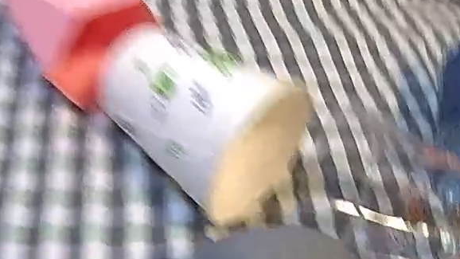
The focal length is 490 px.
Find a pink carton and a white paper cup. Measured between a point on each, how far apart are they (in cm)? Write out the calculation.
Pink carton: pixel (68, 12), depth ≈ 21.4 cm
White paper cup: pixel (218, 123), depth ≈ 18.2 cm
Offset across the image ≈ 8.8 cm
Depth offset = 21.4 - 18.2 = 3.2 cm
Total distance = sqrt(offset across the image^2 + depth offset^2) = sqrt(8.8^2 + 3.2^2) = 9.4 cm
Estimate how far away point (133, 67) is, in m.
0.211
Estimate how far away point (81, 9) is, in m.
0.214
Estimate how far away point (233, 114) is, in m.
0.181
